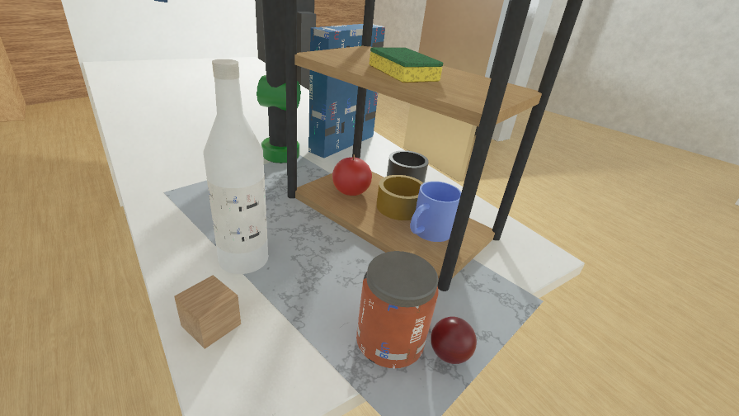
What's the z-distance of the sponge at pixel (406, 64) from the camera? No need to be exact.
approximately 0.54 m

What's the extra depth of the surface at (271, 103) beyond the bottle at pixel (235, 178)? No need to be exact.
approximately 0.34 m

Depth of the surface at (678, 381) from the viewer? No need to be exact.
approximately 1.27 m

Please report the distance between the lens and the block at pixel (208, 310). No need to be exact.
approximately 0.46 m

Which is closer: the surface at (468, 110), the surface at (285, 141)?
the surface at (468, 110)

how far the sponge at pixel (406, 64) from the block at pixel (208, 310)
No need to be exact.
approximately 0.41 m

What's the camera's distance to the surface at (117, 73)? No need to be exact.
approximately 1.37 m

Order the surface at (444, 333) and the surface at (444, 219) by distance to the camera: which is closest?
the surface at (444, 333)

